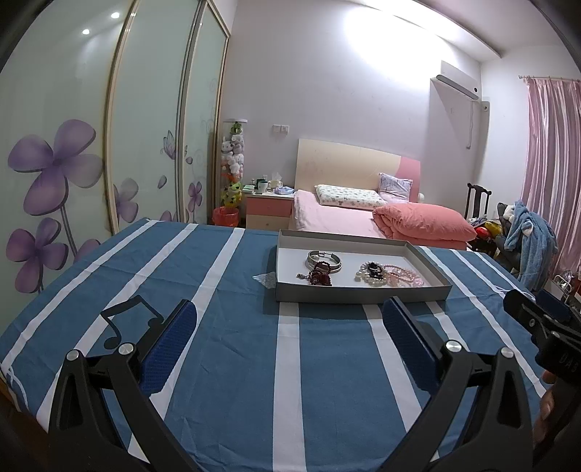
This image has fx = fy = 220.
In terms of distance to the camera, which is greater: the spot at x=439, y=283 or the spot at x=391, y=372?
A. the spot at x=391, y=372
B. the spot at x=439, y=283
Answer: B. the spot at x=439, y=283
Need depth of the spot at x=259, y=330 from the camera.
A. 14.8cm
B. 26.8cm
Answer: B. 26.8cm
Would you say the spot at x=353, y=93 or the spot at x=457, y=267 is farther from the camera?
A. the spot at x=353, y=93
B. the spot at x=457, y=267
Answer: A. the spot at x=353, y=93
The spot at x=322, y=132 — depth?
A. 55.4cm
B. 110.3cm
C. 219.6cm
Answer: C. 219.6cm
Is the spot at x=321, y=151 nearer than 500cm to the camera or not?
A. No
B. Yes
Answer: B. Yes
